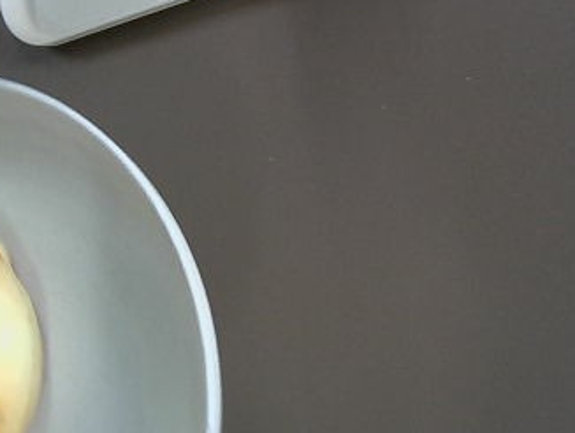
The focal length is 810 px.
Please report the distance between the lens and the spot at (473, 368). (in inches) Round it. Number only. 14
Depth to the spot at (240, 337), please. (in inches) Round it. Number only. 16
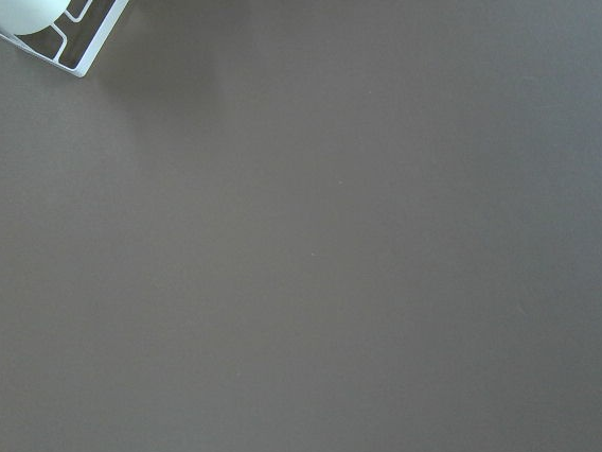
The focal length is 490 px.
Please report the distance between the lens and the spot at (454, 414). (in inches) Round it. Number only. 15
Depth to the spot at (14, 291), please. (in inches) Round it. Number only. 17
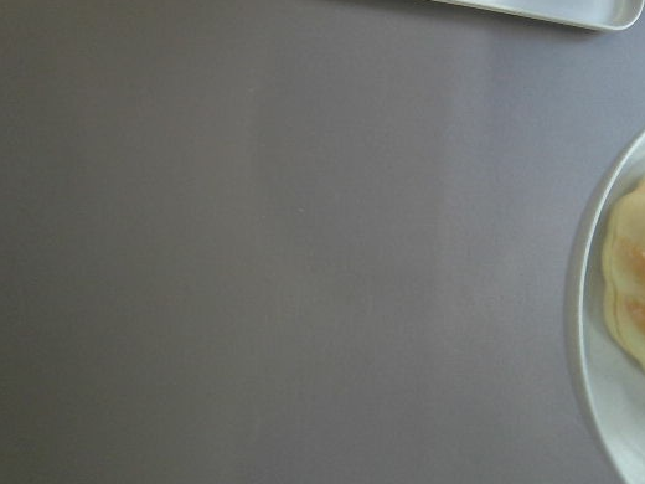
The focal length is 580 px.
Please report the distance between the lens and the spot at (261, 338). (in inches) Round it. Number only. 15
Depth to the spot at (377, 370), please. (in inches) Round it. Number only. 16
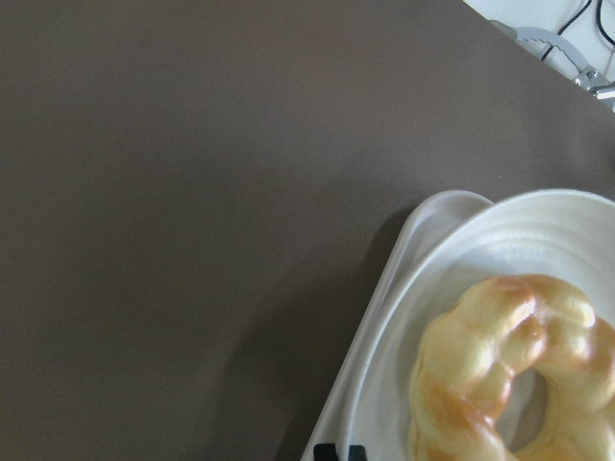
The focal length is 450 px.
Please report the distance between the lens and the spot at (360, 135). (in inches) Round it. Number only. 9
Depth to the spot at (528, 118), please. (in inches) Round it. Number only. 11
